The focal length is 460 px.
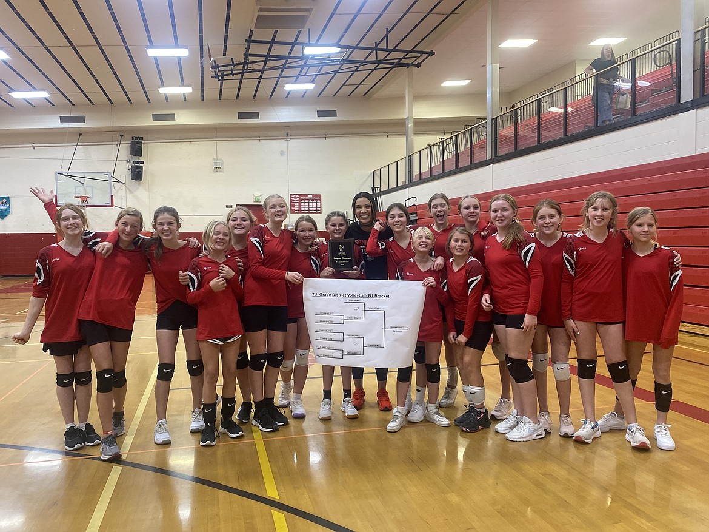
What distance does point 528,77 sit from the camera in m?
16.4

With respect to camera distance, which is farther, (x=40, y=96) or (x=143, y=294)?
(x=40, y=96)

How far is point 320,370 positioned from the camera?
213 inches

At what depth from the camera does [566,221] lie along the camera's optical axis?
8734 mm

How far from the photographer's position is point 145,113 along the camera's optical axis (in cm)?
1770

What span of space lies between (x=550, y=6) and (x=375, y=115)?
26.5 ft

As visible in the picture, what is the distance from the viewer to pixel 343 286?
3438mm

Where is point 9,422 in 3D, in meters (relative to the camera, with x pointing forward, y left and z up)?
(3.84, 2.86, -1.30)

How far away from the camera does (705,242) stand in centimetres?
638

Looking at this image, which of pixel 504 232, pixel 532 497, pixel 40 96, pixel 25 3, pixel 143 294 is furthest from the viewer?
pixel 40 96

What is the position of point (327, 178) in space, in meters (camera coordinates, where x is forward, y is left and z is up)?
(18.89, 1.10, 3.56)

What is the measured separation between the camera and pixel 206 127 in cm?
1830

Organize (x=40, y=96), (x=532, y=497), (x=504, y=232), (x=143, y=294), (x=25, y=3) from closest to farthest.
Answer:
(x=532, y=497)
(x=504, y=232)
(x=25, y=3)
(x=143, y=294)
(x=40, y=96)

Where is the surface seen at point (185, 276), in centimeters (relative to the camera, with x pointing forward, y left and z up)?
(319, 116, -7)

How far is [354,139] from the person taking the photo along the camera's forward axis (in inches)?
746

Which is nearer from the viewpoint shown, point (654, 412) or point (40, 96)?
point (654, 412)

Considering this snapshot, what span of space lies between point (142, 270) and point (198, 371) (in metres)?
0.84

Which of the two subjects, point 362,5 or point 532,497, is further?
point 362,5

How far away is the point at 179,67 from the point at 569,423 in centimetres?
1481

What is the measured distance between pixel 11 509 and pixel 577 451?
3.36 meters

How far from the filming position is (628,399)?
3133 millimetres

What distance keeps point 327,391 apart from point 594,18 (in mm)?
12479

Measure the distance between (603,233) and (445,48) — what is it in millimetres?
12140
